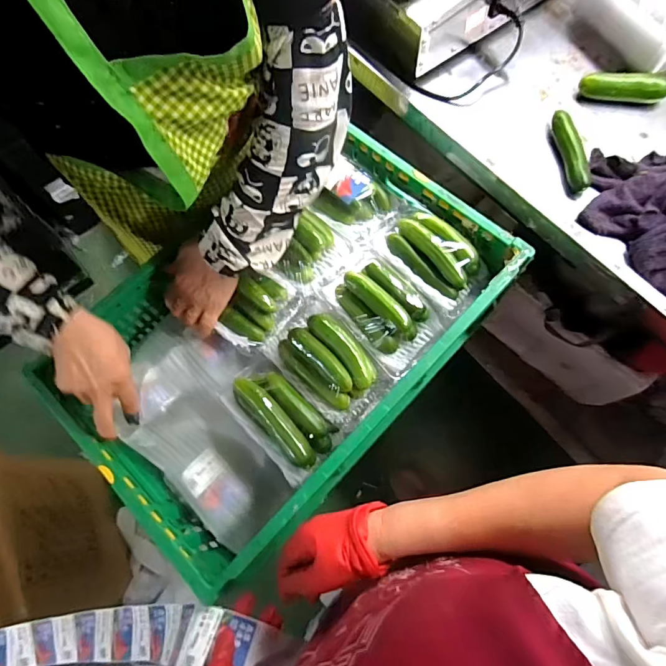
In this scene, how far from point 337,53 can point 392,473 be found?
1.104m

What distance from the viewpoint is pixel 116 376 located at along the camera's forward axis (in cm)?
54.2

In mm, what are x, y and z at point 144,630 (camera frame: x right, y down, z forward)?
(-248, 392, 574)

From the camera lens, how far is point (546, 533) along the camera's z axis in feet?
1.105

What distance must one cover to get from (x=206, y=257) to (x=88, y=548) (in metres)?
0.971

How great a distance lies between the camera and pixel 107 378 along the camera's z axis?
21.01 inches

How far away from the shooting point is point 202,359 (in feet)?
2.117

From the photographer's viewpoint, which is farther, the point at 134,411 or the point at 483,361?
the point at 483,361

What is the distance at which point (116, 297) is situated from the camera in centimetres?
62.6

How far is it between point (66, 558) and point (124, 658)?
590mm

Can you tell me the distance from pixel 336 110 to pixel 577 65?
19.45 inches

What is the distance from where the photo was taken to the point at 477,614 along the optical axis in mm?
226

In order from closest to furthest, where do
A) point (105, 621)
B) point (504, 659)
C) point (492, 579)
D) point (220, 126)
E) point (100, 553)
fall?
1. point (504, 659)
2. point (492, 579)
3. point (220, 126)
4. point (105, 621)
5. point (100, 553)

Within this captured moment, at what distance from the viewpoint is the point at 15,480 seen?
3.189 ft

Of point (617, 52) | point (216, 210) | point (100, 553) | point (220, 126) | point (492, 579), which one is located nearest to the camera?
point (492, 579)

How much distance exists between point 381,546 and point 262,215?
38.8cm

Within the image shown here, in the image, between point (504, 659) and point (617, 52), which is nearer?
point (504, 659)

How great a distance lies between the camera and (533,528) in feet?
1.124

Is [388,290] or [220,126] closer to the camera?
[220,126]

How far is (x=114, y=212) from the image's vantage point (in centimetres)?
63.2

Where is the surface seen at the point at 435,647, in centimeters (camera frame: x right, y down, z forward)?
(5.2, 16.0, 22.2)

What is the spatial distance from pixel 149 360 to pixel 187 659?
15.25 inches

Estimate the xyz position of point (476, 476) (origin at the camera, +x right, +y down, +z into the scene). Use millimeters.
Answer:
(404, 404, 1230)
